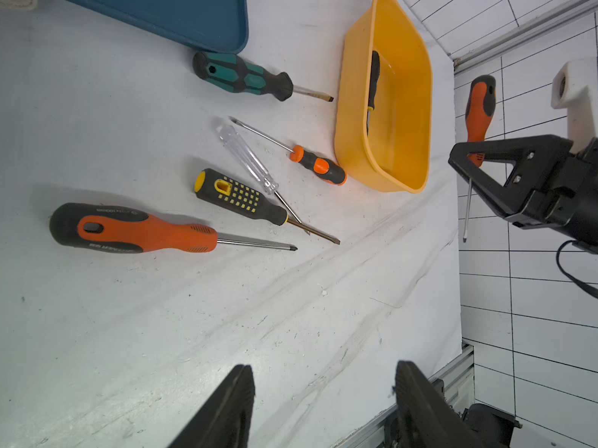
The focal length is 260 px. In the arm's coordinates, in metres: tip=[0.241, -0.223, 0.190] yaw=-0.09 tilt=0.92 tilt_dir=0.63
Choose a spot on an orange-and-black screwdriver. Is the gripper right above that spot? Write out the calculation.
Orange-and-black screwdriver: pixel (109, 229)
Where the gripper would land: (177, 304)
Offset right in the image ≈ -0.050 m
Offset up in the image ≈ 0.057 m
Image right, in the arm's axes = (cos(yaw), sin(yaw)) = (cos(-0.09), sin(-0.09)) = (0.996, -0.090)
Image up, in the arm's axes = (-sin(yaw), cos(yaw)) = (0.090, 0.996)
Move = offset right · image right + offset up · image up = -0.050 · (0.996, -0.090) + 0.057 · (0.090, 0.996) = (-0.045, 0.061) m
New position = tip + move = (0.241, -0.223) + (-0.045, 0.061) = (0.196, -0.162) m
Distance to move = √((-0.045)² + 0.061²) = 0.076 m
Lined up (within 0.02 m)? 0.076 ≥ 0.02, so no
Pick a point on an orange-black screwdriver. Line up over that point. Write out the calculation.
Orange-black screwdriver: pixel (323, 167)
Where the gripper would land: (177, 304)
Offset right in the image ≈ 0.148 m
Offset up in the image ≈ 0.137 m
Image right, in the arm's axes = (cos(yaw), sin(yaw)) = (cos(-0.09), sin(-0.09)) = (0.996, -0.090)
Image up, in the arm's axes = (-sin(yaw), cos(yaw)) = (0.090, 0.996)
Move = offset right · image right + offset up · image up = 0.148 · (0.996, -0.090) + 0.137 · (0.090, 0.996) = (0.160, 0.123) m
New position = tip + move = (0.241, -0.223) + (0.160, 0.123) = (0.401, -0.100) m
Distance to move = √(0.160² + 0.123²) = 0.202 m
Already lined up (within 0.02 m)? 0.202 ≥ 0.02, so no
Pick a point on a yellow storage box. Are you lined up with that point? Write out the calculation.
Yellow storage box: pixel (384, 156)
Where the gripper would land: (177, 304)
Offset right in the image ≈ 0.303 m
Offset up in the image ≈ 0.189 m
Image right, in the arm's axes = (cos(yaw), sin(yaw)) = (cos(-0.09), sin(-0.09)) = (0.996, -0.090)
Image up, in the arm's axes = (-sin(yaw), cos(yaw)) = (0.090, 0.996)
Move = offset right · image right + offset up · image up = 0.303 · (0.996, -0.090) + 0.189 · (0.090, 0.996) = (0.319, 0.161) m
New position = tip + move = (0.241, -0.223) + (0.319, 0.161) = (0.560, -0.062) m
Distance to move = √(0.319² + 0.161²) = 0.357 m
Lined up (within 0.02 m)? 0.357 ≥ 0.02, so no
